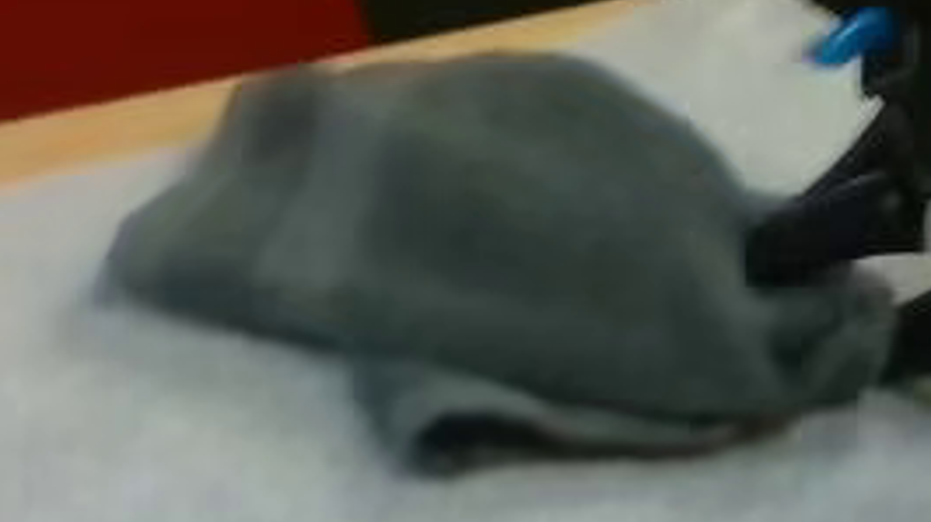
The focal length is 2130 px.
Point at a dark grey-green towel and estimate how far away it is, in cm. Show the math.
Pixel: (498, 229)
Edges: (234, 98), (761, 425)
Span in pixels = sqrt((761 - 234)^2 + (425 - 98)^2) = 620 px
True span ≈ 19.8 cm
Distance from the camera = focal length * true span / span in pixels = 2130 * 19.8 / 620 = 68.0 cm
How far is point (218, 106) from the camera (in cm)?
77.0
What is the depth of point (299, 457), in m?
0.650
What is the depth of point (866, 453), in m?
0.692
